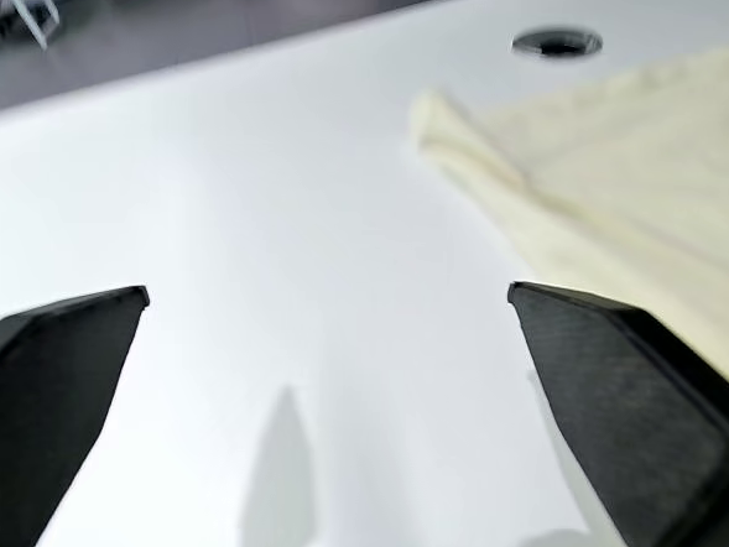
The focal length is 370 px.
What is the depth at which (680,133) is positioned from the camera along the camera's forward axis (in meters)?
0.230

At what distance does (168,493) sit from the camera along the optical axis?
13.5cm

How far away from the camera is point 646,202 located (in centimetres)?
19.7

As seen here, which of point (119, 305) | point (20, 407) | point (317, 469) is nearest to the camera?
point (20, 407)

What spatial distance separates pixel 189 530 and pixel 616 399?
13.9cm

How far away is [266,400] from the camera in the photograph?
155mm

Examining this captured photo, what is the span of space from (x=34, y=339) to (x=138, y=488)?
10.9 cm

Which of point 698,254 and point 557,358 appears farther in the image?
point 698,254

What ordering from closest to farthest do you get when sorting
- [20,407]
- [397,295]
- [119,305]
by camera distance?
[20,407] → [119,305] → [397,295]

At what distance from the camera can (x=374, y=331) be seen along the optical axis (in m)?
0.171

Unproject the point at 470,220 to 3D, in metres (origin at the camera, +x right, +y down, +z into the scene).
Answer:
(0.059, -0.029, 0.210)

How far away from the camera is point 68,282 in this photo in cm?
22.5

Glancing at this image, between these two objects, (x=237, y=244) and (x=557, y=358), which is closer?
(x=557, y=358)

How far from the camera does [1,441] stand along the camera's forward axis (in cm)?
5.5

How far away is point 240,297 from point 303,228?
5.9 cm

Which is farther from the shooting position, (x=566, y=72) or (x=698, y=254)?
(x=566, y=72)

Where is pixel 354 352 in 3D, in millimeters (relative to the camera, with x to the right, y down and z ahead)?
(-4, 35, 165)

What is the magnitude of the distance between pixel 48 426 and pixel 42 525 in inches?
0.65

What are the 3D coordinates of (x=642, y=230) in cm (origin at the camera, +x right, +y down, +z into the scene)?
(13.4, -2.0, 18.5)

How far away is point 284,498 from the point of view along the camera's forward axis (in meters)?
0.129

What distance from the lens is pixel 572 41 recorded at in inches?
13.41

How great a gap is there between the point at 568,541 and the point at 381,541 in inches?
2.20

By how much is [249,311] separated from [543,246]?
0.500 ft
